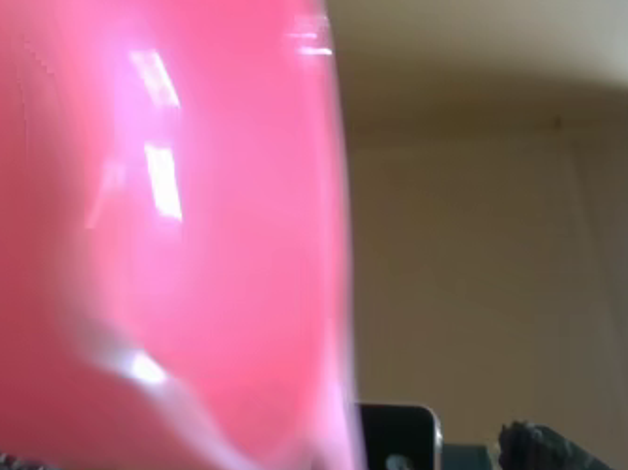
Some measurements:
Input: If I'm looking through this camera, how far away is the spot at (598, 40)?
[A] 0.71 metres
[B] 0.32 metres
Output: A
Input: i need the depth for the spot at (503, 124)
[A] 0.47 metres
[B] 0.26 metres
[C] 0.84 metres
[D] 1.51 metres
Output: C
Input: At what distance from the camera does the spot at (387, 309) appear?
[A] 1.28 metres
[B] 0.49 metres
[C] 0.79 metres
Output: C
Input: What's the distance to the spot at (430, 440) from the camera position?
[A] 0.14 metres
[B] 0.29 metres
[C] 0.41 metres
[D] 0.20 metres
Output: D
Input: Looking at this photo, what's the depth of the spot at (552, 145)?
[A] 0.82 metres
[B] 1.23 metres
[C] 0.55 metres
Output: A
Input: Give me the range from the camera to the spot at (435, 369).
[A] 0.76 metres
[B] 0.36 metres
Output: A
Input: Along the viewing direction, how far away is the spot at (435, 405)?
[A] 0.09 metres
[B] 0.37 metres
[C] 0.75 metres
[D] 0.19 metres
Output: C
